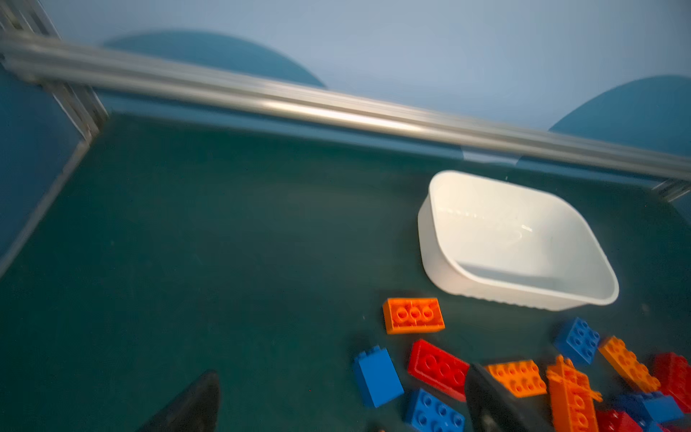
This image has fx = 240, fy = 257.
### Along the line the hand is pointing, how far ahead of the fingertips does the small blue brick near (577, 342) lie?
I'd say 14.5 cm.

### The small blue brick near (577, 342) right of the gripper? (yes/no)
Yes.

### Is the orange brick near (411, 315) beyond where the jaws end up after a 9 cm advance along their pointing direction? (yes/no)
Yes.

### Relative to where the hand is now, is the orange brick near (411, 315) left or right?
Pretty sure it's right.

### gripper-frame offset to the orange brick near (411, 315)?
Using the gripper's own axes, the move from the fingertips to the orange brick near (411, 315) is 8.4 cm right, 11.7 cm down and 14.9 cm forward.

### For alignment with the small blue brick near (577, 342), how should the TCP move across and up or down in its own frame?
It's 29.3 cm right and 15.6 cm down in the gripper's frame.

